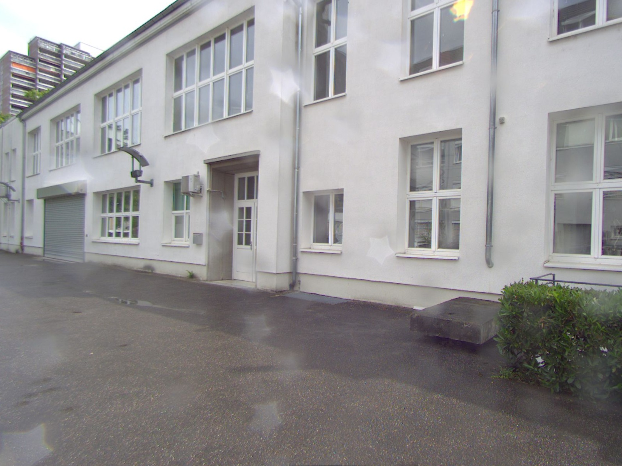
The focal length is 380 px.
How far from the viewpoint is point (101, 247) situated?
56.2ft

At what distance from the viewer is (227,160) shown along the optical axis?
11.2m

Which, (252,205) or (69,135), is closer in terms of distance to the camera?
(252,205)

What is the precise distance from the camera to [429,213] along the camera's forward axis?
7.89 metres

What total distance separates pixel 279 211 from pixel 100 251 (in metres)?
11.2

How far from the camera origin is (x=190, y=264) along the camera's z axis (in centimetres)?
1242

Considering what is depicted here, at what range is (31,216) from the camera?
2594cm

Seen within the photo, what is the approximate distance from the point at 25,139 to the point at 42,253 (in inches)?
313

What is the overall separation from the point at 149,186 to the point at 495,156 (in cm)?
1185

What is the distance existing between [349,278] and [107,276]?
25.5 ft

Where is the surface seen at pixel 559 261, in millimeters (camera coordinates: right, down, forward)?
(4192, 454, 6201)

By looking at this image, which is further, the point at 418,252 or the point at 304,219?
the point at 304,219

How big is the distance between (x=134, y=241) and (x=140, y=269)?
5.06 feet

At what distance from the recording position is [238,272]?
12040 mm

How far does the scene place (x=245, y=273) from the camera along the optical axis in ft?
38.6

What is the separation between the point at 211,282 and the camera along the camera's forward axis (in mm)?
10685

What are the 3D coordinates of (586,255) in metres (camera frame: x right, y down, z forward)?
(4.52, 0.36, 6.04)

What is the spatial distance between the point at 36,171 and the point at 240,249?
1885cm

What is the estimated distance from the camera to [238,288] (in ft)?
31.6

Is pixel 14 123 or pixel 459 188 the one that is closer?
pixel 459 188

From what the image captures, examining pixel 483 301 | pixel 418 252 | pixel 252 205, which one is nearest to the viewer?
pixel 483 301

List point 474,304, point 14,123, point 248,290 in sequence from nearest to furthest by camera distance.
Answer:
point 474,304
point 248,290
point 14,123

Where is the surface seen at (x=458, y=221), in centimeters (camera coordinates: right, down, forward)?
(280, -21, 713)
